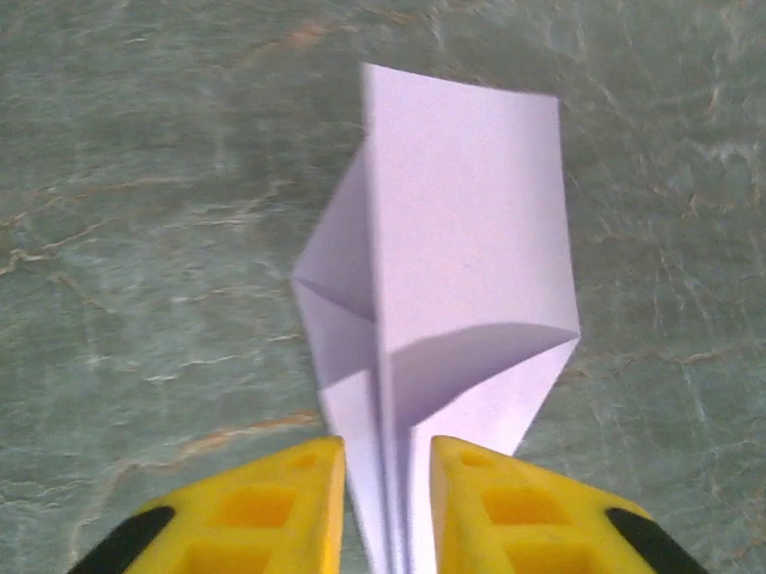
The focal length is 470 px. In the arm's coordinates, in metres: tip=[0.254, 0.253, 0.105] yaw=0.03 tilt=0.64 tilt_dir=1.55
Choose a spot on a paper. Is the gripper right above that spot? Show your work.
Paper: pixel (435, 286)
Going straight down, the gripper lands at: (379, 415)
Error right in the picture: about 0.017 m
Error up in the picture: about 0.045 m
Picture right, in the arm's axes = (cos(yaw), sin(yaw)) = (cos(0.03), sin(0.03)) = (1.000, 0.030)
Picture up, in the arm's axes = (-sin(yaw), cos(yaw)) = (-0.030, 1.000)
Move = error right * picture right + error up * picture up = 0.017 * (1.000, 0.030) + 0.045 * (-0.030, 1.000) = (0.016, 0.046) m
Goal = tip + move = (0.254, 0.253) + (0.016, 0.046) = (0.270, 0.299) m
Length of the move = sqrt(0.016^2 + 0.046^2) = 0.049 m
Lined up (within 0.02 m)? 0.049 >= 0.02, so no
